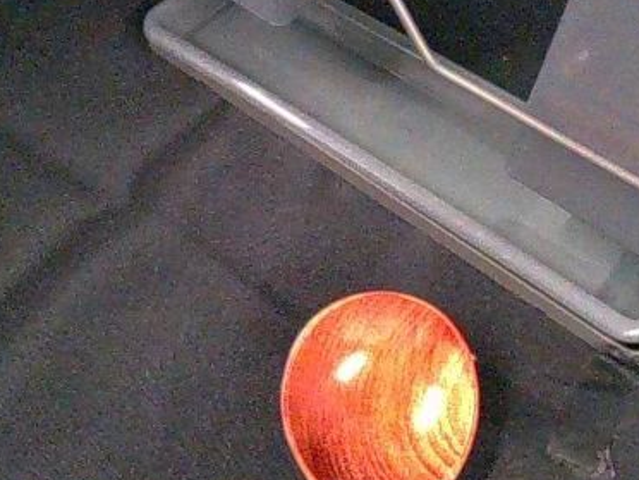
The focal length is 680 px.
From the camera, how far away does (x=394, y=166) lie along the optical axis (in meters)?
0.262

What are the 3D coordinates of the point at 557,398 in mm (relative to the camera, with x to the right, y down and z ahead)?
(81, 54, 228)

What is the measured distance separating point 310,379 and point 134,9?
20.5 centimetres

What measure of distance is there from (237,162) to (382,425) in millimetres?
125

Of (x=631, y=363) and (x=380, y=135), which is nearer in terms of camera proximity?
(x=631, y=363)

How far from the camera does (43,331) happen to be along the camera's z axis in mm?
239

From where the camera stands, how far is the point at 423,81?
0.940ft

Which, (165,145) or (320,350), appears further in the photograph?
(165,145)

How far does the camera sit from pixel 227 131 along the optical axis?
0.931ft

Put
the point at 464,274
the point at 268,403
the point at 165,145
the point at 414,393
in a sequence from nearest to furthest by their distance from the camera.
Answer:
the point at 414,393, the point at 268,403, the point at 464,274, the point at 165,145

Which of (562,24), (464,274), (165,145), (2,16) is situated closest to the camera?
(562,24)

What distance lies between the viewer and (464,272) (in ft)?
0.822

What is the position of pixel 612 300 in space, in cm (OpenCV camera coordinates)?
(10.0, 2.1, 23.1)

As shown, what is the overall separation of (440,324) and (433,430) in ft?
0.104

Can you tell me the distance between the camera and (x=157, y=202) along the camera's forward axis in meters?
0.266

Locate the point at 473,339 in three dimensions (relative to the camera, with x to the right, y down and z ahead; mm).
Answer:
(54, 35, 238)

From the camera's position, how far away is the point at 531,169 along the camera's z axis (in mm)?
217

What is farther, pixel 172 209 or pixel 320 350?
pixel 172 209

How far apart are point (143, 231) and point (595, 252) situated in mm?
166

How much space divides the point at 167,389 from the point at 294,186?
0.305ft

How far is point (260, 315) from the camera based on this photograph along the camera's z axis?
0.242 metres

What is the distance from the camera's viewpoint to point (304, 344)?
0.209 meters
